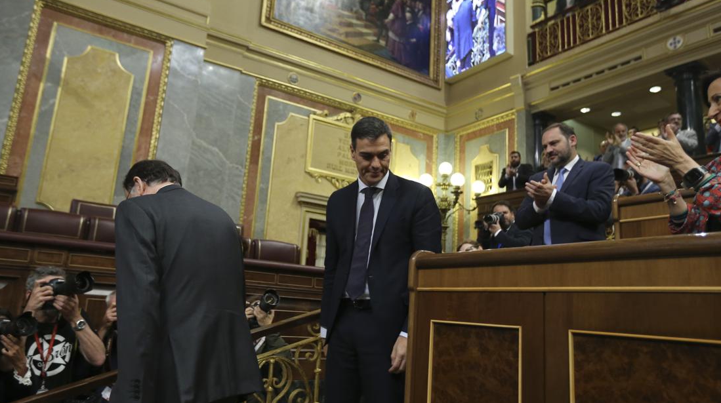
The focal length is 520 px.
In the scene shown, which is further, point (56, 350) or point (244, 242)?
point (244, 242)

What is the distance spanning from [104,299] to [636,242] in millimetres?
3667

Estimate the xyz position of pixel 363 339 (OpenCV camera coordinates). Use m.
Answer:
(0.01, 0.44, 1.69)

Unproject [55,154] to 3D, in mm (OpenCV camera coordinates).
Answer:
(-3647, -566, 6364)

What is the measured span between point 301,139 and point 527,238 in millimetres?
5393

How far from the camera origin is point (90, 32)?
22.3ft

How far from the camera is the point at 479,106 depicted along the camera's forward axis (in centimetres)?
970

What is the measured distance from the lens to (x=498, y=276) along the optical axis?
4.45 feet

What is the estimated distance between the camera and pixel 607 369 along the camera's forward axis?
1083 millimetres

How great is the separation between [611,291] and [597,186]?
1.20 meters

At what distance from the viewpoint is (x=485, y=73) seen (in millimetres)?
9759

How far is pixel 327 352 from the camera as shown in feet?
5.90

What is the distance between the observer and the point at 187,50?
7.33 m

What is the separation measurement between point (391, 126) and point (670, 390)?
873 cm

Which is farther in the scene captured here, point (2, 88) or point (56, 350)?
point (2, 88)

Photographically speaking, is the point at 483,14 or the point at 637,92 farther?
the point at 483,14

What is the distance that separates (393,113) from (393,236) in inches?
319

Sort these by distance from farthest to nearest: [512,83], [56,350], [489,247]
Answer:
1. [512,83]
2. [489,247]
3. [56,350]

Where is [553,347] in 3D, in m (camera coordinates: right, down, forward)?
(0.44, 0.33, 1.18)

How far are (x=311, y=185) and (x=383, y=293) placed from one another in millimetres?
7020

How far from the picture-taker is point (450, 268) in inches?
59.3

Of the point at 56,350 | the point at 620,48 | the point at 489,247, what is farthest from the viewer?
the point at 620,48

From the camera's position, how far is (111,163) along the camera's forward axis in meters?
6.63
